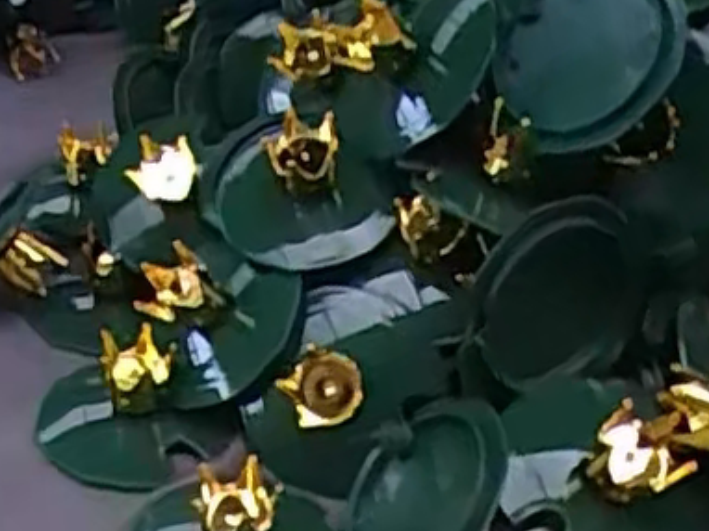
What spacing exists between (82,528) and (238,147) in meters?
0.180

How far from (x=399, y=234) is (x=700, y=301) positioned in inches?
4.63

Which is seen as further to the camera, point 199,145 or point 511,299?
point 199,145

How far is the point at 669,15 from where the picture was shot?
1.311ft

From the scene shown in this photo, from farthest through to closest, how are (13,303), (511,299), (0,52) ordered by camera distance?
(0,52), (13,303), (511,299)

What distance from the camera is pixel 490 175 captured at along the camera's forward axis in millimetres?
443

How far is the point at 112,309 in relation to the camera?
0.498m

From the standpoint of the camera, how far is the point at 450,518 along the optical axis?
37.0 centimetres

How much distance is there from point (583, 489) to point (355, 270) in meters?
0.116

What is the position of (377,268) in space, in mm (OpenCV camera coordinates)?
(9, 1, 455)

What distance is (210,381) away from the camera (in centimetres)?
45.6

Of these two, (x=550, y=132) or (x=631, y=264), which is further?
(x=631, y=264)

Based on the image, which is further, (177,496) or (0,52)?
(0,52)

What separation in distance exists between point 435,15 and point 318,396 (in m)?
0.170

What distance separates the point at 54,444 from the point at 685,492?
9.27 inches

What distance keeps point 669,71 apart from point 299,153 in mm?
140

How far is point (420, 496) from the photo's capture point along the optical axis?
399 mm

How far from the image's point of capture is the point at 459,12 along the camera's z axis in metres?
0.487

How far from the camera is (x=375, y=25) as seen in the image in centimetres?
44.9

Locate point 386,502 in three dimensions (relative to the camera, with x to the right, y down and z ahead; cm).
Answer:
(1.1, 8.3, 41.4)

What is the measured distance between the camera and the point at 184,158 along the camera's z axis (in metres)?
0.501

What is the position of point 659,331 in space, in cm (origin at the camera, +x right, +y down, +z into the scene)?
(11.3, 2.4, 44.8)

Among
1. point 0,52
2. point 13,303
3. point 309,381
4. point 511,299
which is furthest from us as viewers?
point 0,52
